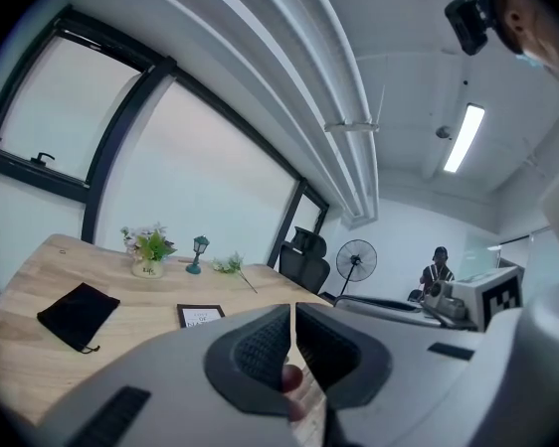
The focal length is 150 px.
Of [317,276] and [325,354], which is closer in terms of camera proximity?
[325,354]

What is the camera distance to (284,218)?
1.771 metres

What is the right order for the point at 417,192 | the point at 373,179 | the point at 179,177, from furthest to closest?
the point at 417,192 > the point at 373,179 > the point at 179,177

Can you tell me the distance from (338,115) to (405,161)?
105.35 inches

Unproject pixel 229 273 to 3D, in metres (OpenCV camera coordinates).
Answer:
(-0.296, 0.291, 0.826)

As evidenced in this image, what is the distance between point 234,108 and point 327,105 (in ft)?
2.219

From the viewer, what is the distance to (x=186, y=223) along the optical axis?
1.010m

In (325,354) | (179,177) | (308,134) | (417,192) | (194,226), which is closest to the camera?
(325,354)

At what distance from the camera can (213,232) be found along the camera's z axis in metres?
1.188

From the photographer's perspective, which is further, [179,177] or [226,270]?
[179,177]

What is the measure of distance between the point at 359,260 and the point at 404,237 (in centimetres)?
106.3

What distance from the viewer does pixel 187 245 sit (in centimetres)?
104.6

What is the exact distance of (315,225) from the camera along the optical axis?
2429 millimetres

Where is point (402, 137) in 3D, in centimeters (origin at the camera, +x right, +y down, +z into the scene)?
(209.5, -153.2, 190.1)

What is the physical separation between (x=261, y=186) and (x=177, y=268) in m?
1.051

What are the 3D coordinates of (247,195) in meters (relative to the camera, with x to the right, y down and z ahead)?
(-0.298, -0.262, 1.353)

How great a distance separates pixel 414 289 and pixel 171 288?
3.346 meters

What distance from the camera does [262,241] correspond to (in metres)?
1.638

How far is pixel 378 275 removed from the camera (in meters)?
2.422

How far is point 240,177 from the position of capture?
1251mm

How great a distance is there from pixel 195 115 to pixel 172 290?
1078 millimetres

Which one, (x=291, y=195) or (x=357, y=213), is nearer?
(x=291, y=195)

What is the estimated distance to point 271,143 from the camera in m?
1.305
